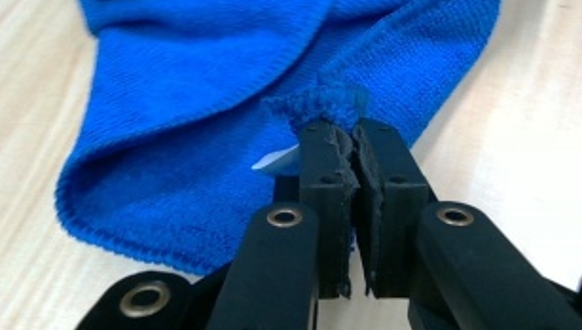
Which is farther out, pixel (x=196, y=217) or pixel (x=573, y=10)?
Looks like pixel (x=573, y=10).

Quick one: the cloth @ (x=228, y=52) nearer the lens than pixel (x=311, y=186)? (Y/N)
N

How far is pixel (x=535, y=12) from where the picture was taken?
Pixel (x=535, y=12) sits about 15.5 cm away.

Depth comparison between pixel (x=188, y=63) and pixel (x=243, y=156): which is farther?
My answer is pixel (x=188, y=63).

